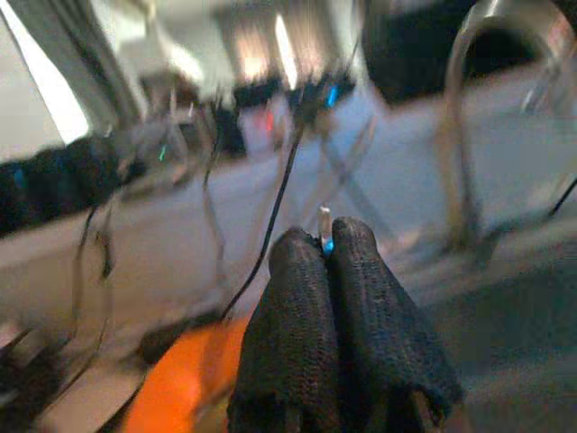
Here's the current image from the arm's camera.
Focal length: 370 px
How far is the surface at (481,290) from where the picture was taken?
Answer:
50 centimetres or so.
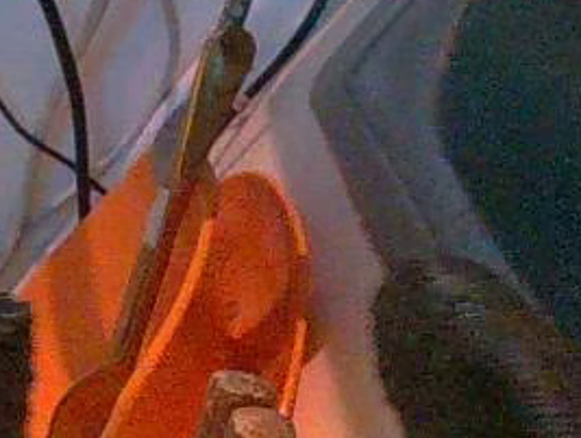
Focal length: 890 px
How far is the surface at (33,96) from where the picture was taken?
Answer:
45 centimetres or so.
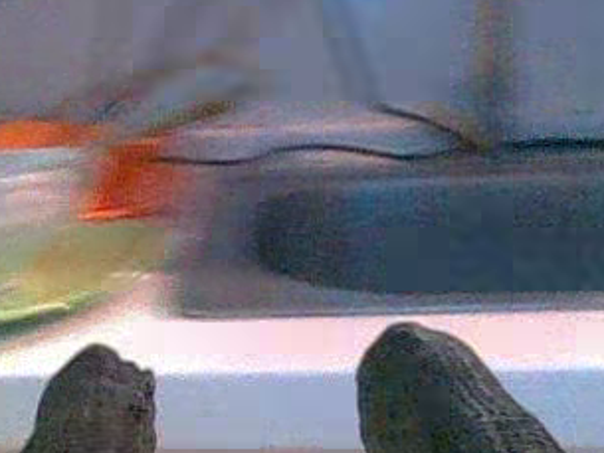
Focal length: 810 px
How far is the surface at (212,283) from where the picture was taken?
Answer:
43 centimetres or so.
